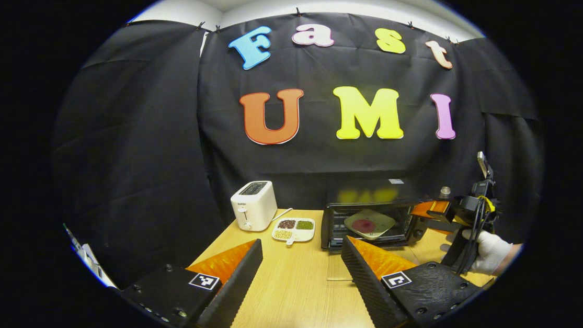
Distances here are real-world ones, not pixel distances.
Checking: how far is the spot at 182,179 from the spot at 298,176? Approximately 522 mm.
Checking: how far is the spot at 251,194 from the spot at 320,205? Approximately 357 mm.
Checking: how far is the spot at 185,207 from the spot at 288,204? Approximately 487 mm.
